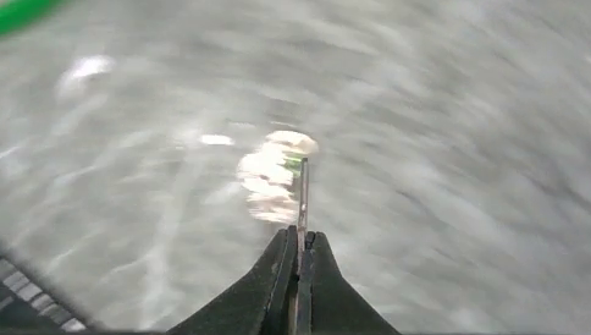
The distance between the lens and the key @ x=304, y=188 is 25 cm.
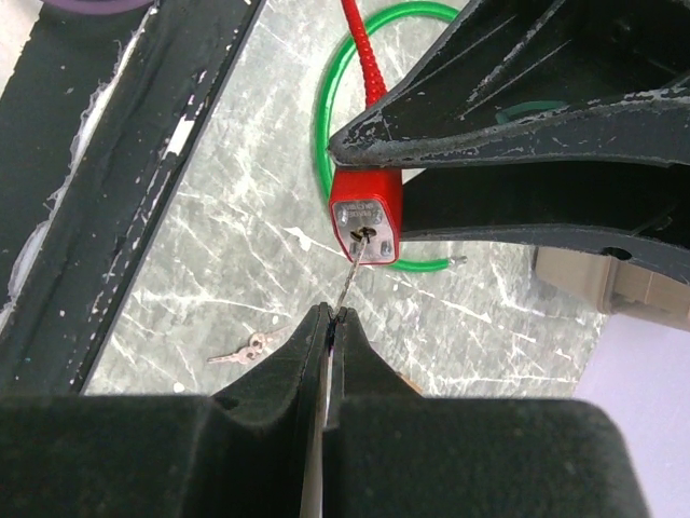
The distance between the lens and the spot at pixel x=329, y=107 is 42 cm.
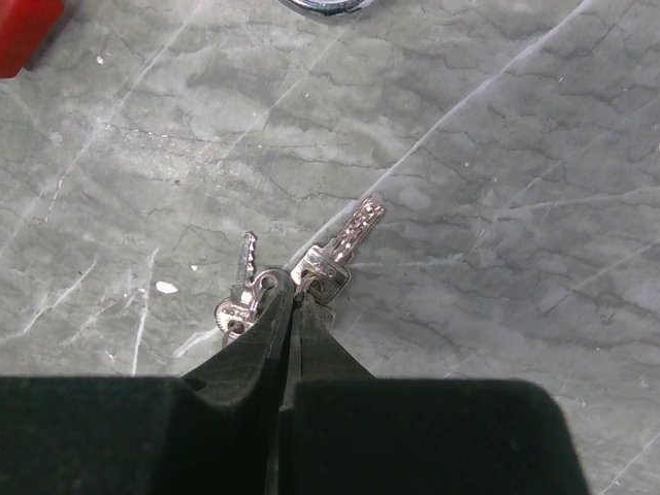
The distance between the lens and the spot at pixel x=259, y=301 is 17 cm.
